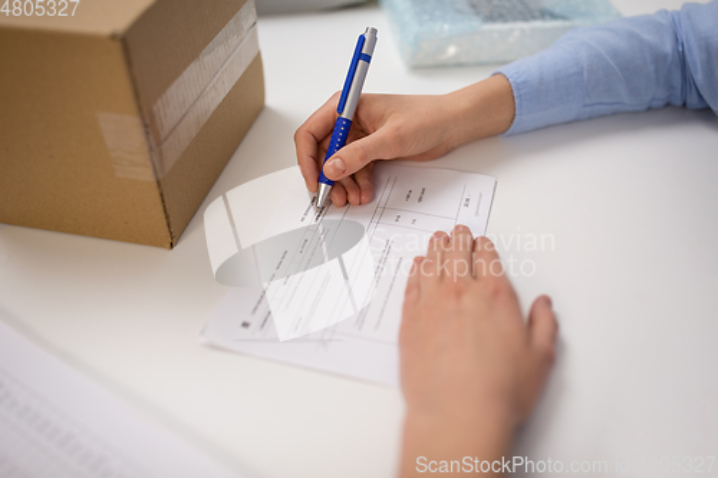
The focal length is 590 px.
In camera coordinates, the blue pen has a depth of 38 centimetres.
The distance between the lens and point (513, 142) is 42 centimetres.
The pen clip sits 38 centimetres from the camera.
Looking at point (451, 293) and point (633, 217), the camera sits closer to point (451, 293).
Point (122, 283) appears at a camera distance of 34 centimetres.
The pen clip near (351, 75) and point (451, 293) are 16 centimetres apart.
